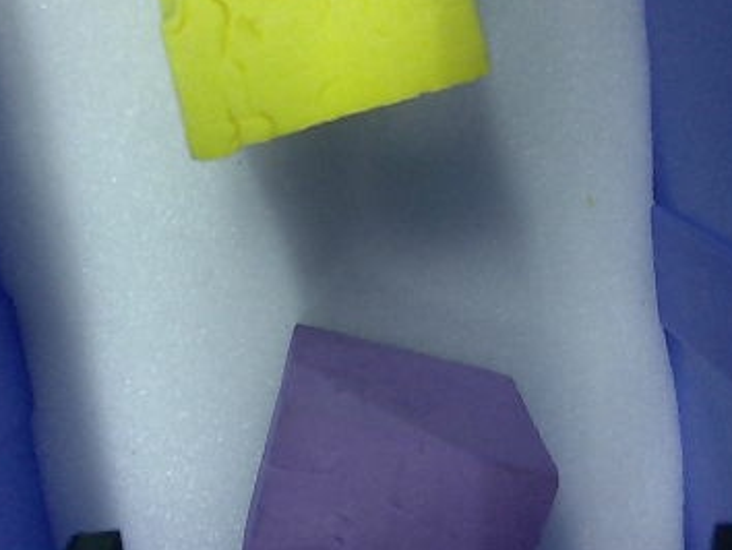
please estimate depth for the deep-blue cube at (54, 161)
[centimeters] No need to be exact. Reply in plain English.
I can't find the deep-blue cube in this picture.

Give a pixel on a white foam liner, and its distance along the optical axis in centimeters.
(83, 228), 24 centimetres

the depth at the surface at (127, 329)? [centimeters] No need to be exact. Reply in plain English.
Looking through the camera, the surface at (127, 329) is about 25 centimetres away.

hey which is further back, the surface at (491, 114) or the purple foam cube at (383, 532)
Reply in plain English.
Between the surface at (491, 114) and the purple foam cube at (383, 532), the more distant from the lens is the surface at (491, 114).

